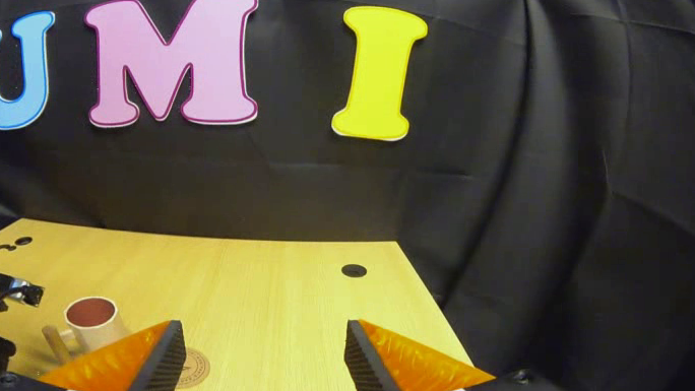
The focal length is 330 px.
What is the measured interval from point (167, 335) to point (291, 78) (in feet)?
1.95

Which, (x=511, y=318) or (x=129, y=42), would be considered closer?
(x=129, y=42)

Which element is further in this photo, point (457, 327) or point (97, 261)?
point (457, 327)

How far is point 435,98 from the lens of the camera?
2.229ft

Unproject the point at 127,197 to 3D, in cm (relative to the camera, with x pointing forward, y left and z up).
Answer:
(64.3, 51.6, -1.0)

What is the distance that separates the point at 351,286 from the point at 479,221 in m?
0.44

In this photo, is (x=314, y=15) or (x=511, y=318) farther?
(x=511, y=318)

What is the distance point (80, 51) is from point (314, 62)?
510 millimetres

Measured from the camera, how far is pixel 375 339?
0.13m

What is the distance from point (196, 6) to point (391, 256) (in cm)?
72.7

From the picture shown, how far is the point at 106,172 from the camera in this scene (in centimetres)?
59.8

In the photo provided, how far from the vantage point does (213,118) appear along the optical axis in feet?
1.98

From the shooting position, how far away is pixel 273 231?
2.492 ft

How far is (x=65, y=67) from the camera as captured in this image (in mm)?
452

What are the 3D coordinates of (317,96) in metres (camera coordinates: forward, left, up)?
(0.630, 0.053, 0.225)

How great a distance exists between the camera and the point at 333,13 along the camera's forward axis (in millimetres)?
554

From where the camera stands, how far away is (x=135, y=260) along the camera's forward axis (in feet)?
1.93

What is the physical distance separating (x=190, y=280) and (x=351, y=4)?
70.2 centimetres

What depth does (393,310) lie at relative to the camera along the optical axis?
522 millimetres

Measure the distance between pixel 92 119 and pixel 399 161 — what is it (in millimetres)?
701

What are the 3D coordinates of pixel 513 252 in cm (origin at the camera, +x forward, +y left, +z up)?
(67.7, -39.5, -14.6)
